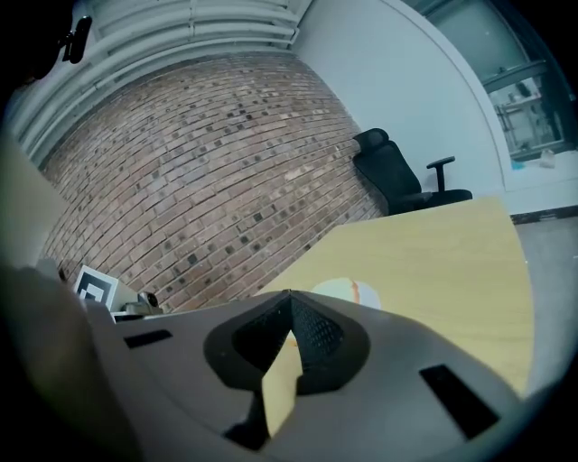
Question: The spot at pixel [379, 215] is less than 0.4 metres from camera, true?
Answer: no

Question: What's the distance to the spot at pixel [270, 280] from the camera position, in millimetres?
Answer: 702 millimetres

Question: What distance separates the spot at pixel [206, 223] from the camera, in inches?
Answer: 23.7 inches

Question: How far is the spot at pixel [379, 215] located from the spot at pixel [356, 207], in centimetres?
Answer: 32.2 centimetres

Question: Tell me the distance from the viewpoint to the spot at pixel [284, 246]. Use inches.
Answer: 29.3 inches

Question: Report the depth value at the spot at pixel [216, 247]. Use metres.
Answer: 0.613 metres

